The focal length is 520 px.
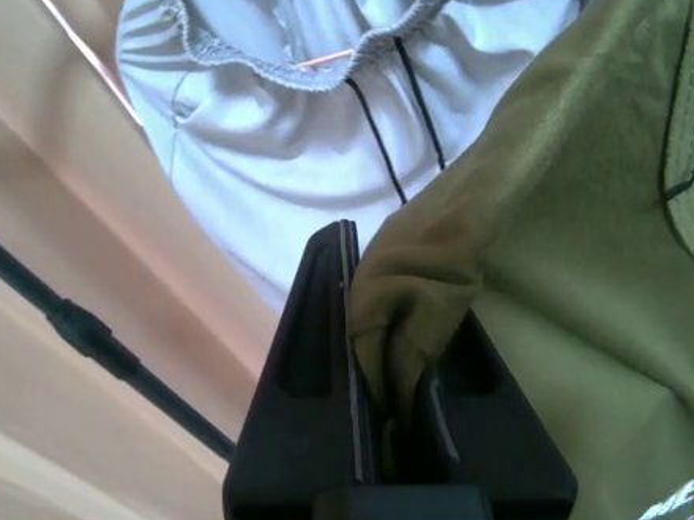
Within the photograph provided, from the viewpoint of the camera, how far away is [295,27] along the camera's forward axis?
41.3 centimetres

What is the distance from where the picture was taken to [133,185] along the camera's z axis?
0.602 m

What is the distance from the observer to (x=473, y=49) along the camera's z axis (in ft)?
1.128

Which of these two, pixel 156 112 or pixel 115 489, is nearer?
pixel 156 112

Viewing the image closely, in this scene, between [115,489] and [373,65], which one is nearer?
[373,65]

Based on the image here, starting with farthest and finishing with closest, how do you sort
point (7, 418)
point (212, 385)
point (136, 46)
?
point (212, 385), point (7, 418), point (136, 46)

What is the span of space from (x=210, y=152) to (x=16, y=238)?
9.29 inches

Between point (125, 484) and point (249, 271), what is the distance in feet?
1.485

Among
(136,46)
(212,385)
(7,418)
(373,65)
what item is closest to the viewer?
(373,65)

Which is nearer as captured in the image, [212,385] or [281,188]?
[281,188]

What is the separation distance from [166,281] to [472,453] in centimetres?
70.9

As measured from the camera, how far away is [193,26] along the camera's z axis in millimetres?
405

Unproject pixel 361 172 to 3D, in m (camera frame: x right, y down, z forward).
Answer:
(0.012, -0.082, 0.486)

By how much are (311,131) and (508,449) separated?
42.7cm

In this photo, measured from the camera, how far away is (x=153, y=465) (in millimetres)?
837

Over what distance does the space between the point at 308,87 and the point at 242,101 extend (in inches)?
3.94

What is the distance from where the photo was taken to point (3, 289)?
63.5 centimetres

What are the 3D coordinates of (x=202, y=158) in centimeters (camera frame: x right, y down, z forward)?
(-15.6, -10.9, 55.1)

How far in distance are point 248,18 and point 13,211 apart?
345 millimetres

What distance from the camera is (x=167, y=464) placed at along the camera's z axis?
0.861 m

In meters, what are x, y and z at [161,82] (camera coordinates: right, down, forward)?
(-0.178, -0.170, 0.491)

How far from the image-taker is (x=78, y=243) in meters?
0.618

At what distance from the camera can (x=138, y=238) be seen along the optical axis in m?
0.672
